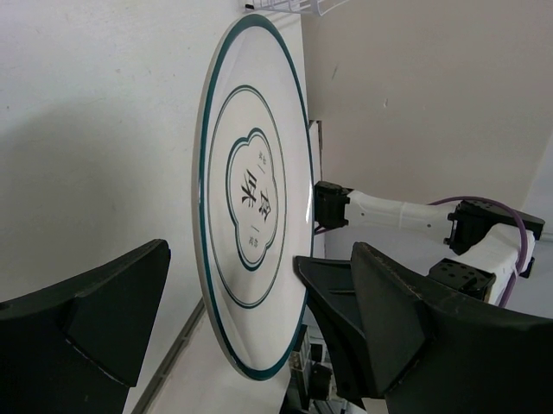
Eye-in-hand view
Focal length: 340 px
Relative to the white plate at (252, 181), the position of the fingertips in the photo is lower.
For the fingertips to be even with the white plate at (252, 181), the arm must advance 3.7 centimeters.
